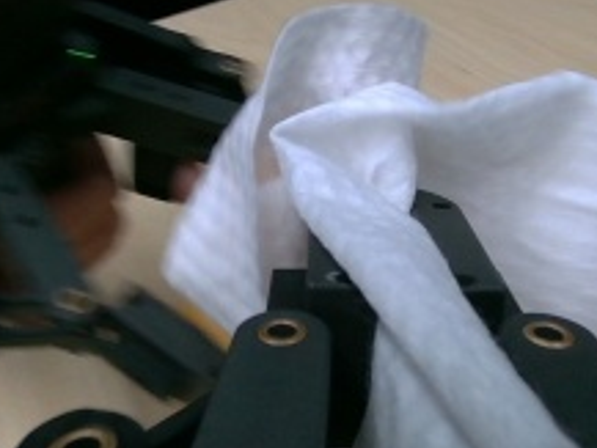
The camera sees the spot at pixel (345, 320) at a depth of 7.9 centimeters.
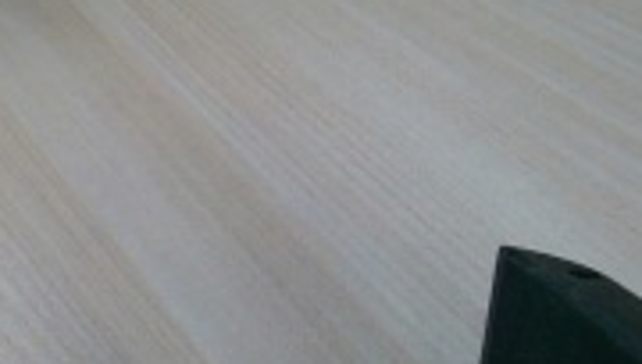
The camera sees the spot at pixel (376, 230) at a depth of 15.3 centimeters.
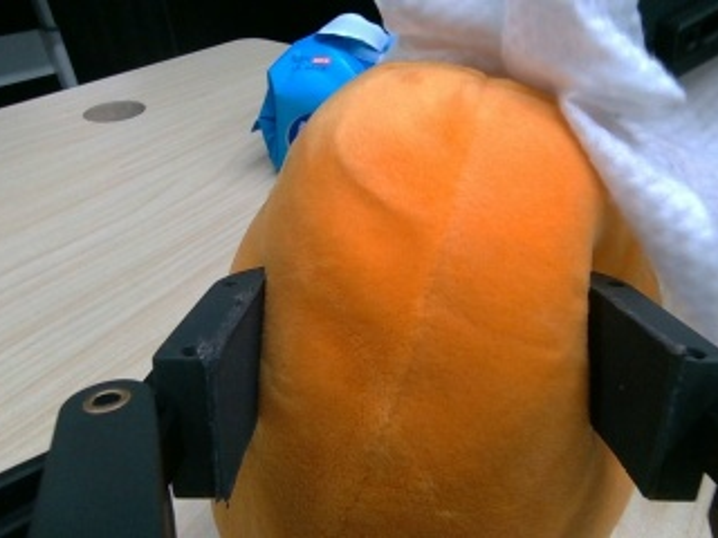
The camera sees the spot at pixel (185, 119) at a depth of 40.9 centimeters.
